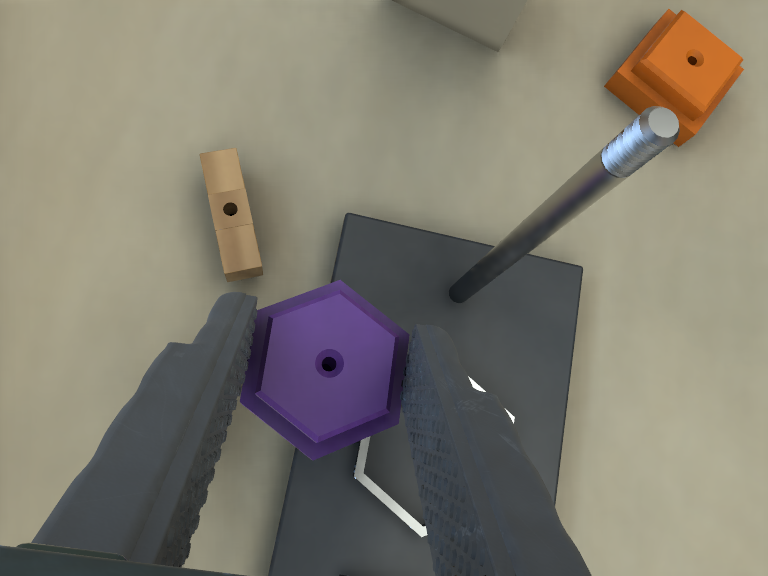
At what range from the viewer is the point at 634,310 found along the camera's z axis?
0.288 meters

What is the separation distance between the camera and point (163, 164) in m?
0.271

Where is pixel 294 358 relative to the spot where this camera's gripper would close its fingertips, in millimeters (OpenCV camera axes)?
(-9, 3, -13)

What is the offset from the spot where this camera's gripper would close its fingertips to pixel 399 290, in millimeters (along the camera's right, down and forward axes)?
(22, -17, 55)

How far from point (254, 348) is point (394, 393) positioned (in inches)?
1.76

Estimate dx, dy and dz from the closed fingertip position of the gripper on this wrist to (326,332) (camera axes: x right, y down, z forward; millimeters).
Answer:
(0, -5, -10)

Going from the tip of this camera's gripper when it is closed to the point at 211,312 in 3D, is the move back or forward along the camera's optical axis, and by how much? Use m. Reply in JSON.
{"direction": "back", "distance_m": 0.025}

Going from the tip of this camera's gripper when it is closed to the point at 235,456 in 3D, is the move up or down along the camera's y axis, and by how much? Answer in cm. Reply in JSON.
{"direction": "down", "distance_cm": 4.5}

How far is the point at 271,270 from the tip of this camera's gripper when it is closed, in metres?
0.072

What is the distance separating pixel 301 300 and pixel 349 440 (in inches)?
1.77

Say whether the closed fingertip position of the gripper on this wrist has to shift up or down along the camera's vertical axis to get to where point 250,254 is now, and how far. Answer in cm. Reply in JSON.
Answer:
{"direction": "up", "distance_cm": 3.0}

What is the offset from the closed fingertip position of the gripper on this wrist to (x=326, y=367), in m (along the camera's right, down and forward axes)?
(-0.002, 0.008, 0.008)

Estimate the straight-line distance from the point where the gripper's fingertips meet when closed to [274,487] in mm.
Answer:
75

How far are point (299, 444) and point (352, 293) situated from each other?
0.159 feet

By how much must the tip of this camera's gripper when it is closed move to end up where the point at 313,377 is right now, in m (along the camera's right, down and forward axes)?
(-0.004, 0.008, -0.013)

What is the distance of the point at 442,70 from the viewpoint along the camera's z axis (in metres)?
0.300

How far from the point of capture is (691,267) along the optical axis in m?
0.296

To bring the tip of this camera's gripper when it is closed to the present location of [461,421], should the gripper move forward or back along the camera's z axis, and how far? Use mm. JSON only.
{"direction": "back", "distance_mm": 60}

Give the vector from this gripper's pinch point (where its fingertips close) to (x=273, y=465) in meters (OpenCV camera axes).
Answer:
(-0.025, 0.049, 0.045)

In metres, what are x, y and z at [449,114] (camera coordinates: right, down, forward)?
(0.029, -0.076, 0.295)
